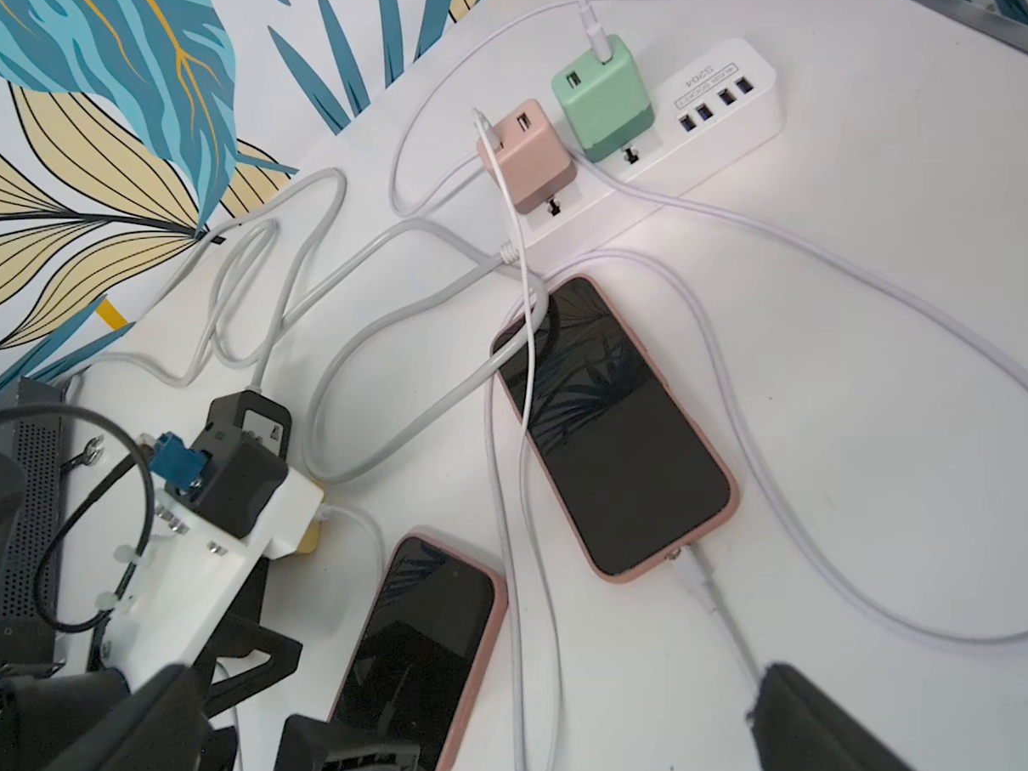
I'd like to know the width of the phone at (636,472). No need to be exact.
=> roughly 7 cm
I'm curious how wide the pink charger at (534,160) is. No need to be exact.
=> roughly 3 cm
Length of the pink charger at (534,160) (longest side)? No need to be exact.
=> roughly 5 cm
